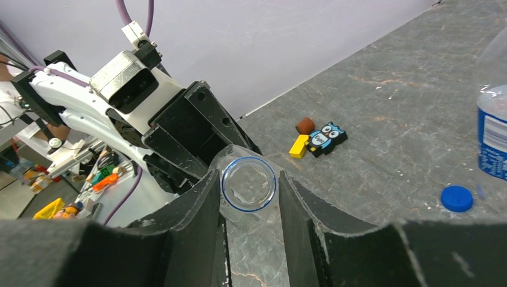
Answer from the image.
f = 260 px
Q1. To lose sight of the blue cap near column 457, row 197 as quickly as possible by panning, which way should the camera go, left or right?
A1. Left.

Q2. If this photo were cropped to just its right half, would most of the blue cap near column 457, row 197 survive the crop?
A2. Yes.

